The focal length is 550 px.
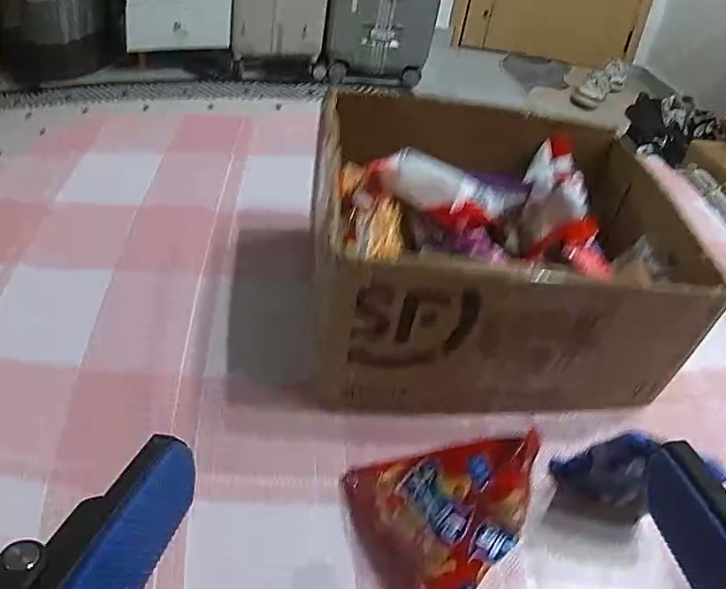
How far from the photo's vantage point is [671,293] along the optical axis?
0.842 ft

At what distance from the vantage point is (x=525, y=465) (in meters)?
0.222

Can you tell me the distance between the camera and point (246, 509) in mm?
272

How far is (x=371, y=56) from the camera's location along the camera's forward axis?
6.400 feet

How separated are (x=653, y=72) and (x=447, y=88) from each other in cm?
146.2

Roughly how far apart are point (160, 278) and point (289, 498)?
0.196 m

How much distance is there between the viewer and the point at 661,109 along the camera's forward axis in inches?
82.07

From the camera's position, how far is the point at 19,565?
2.65 inches

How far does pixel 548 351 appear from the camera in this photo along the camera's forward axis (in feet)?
0.947

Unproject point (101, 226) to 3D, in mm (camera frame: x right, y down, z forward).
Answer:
(-222, -56, 419)

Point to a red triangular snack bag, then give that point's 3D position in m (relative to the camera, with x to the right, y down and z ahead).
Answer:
(454, 517), at (0.039, 0.099, 0.224)

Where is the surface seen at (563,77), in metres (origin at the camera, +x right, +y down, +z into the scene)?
(1.035, -1.148, 2.557)

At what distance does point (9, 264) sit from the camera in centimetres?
37.4

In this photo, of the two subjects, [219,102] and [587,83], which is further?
[587,83]

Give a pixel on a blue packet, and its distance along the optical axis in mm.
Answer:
(604, 473), 267 mm

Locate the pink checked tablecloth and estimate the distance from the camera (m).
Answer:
[82,305], 0.356 m

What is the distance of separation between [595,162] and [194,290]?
0.329 m

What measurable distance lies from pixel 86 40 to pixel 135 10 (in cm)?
24.6

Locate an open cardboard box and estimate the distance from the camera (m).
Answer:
(507, 341), 0.280 m

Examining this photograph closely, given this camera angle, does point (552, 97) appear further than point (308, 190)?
Yes
